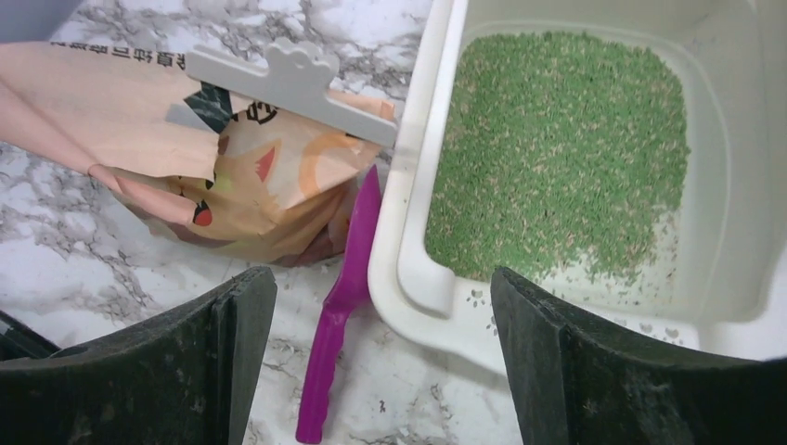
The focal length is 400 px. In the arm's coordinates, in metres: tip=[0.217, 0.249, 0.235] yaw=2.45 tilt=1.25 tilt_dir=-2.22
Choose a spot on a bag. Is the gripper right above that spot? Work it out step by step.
Bag: pixel (244, 190)
Going straight down, the gripper lands at: (411, 324)
Error right in the image ~ -0.121 m
Error up in the image ~ 0.097 m
Image right, in the arm's axes = (cos(yaw), sin(yaw)) = (cos(2.45), sin(2.45)) = (-0.770, 0.638)
Image up, in the arm's axes = (-sin(yaw), cos(yaw)) = (-0.638, -0.770)
Move = error right * image right + error up * image up = -0.121 * (-0.770, 0.638) + 0.097 * (-0.638, -0.770) = (0.031, -0.152) m
New position = tip + move = (0.217, 0.249) + (0.031, -0.152) = (0.248, 0.097) m
Distance to move = sqrt(0.031**2 + (-0.152)**2) = 0.155 m
Lined up (within 0.02 m)? 0.155 >= 0.02, so no
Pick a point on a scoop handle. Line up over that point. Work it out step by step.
Scoop handle: pixel (328, 336)
Going straight down, the gripper lands at: (411, 324)
Error right in the image ~ -0.068 m
Error up in the image ~ -0.002 m
Image right, in the arm's axes = (cos(yaw), sin(yaw)) = (cos(2.45), sin(2.45)) = (-0.770, 0.638)
Image up, in the arm's axes = (-sin(yaw), cos(yaw)) = (-0.638, -0.770)
Move = error right * image right + error up * image up = -0.068 * (-0.770, 0.638) + (-0.002) * (-0.638, -0.770) = (0.054, -0.042) m
New position = tip + move = (0.217, 0.249) + (0.054, -0.042) = (0.271, 0.207) m
Distance to move = sqrt(0.054**2 + (-0.042)**2) = 0.068 m
Lined up before the move (within 0.02 m)? 0.068 >= 0.02, so no
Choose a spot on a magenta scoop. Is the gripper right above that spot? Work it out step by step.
Magenta scoop: pixel (348, 296)
Going straight down, the gripper lands at: (411, 324)
Error right in the image ~ -0.050 m
Error up in the image ~ 0.026 m
Image right, in the arm's axes = (cos(yaw), sin(yaw)) = (cos(2.45), sin(2.45)) = (-0.770, 0.638)
Image up, in the arm's axes = (-sin(yaw), cos(yaw)) = (-0.638, -0.770)
Move = error right * image right + error up * image up = -0.050 * (-0.770, 0.638) + 0.026 * (-0.638, -0.770) = (0.022, -0.052) m
New position = tip + move = (0.217, 0.249) + (0.022, -0.052) = (0.239, 0.197) m
Distance to move = sqrt(0.022**2 + (-0.052)**2) = 0.056 m
Lined up (within 0.02 m)? 0.056 >= 0.02, so no
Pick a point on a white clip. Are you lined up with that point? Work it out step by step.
White clip: pixel (288, 85)
Going straight down, the gripper lands at: (411, 324)
Error right in the image ~ -0.074 m
Error up in the image ~ 0.147 m
Image right, in the arm's axes = (cos(yaw), sin(yaw)) = (cos(2.45), sin(2.45)) = (-0.770, 0.638)
Image up, in the arm's axes = (-sin(yaw), cos(yaw)) = (-0.638, -0.770)
Move = error right * image right + error up * image up = -0.074 * (-0.770, 0.638) + 0.147 * (-0.638, -0.770) = (-0.037, -0.160) m
New position = tip + move = (0.217, 0.249) + (-0.037, -0.160) = (0.180, 0.089) m
Distance to move = sqrt((-0.037)**2 + (-0.160)**2) = 0.164 m
Lined up (within 0.02 m)? 0.164 >= 0.02, so no
